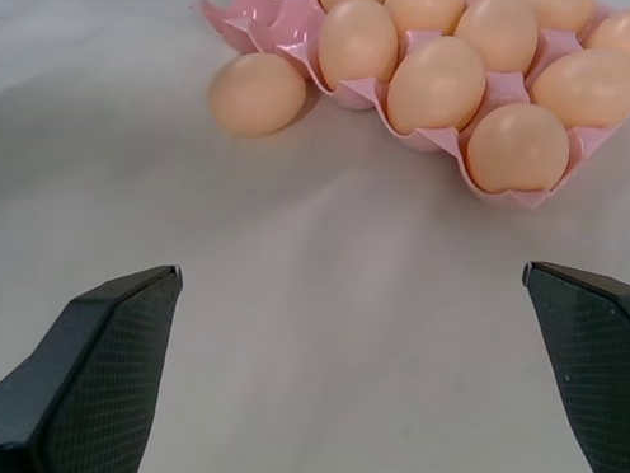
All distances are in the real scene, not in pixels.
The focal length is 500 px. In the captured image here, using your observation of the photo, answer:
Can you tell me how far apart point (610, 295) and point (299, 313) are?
0.145m

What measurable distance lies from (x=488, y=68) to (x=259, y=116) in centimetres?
11.8

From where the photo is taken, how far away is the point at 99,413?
6.7 cm

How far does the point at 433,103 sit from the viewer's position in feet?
0.752

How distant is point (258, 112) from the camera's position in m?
0.253

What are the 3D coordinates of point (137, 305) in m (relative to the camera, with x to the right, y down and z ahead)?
(-0.028, 0.011, 0.081)

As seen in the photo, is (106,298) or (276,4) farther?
(276,4)

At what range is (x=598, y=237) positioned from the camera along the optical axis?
214 mm

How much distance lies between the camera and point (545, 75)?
237 millimetres

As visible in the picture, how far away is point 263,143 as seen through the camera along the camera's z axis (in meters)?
0.276

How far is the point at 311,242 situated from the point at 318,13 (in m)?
0.128

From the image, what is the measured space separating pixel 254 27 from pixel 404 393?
0.655 feet

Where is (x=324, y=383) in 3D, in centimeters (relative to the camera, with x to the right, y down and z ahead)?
(0.4, 5.5, 18.7)

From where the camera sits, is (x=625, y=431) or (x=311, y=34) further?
(x=311, y=34)

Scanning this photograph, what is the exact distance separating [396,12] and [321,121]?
2.72 inches

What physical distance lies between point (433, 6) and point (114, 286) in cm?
23.2

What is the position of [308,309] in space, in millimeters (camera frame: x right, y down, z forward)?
(-3, 30, 208)

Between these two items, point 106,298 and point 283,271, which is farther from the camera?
point 283,271

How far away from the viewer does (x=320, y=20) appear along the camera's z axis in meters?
0.264

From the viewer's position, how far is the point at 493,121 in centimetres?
21.9

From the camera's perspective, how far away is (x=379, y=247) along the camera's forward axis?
0.735 feet
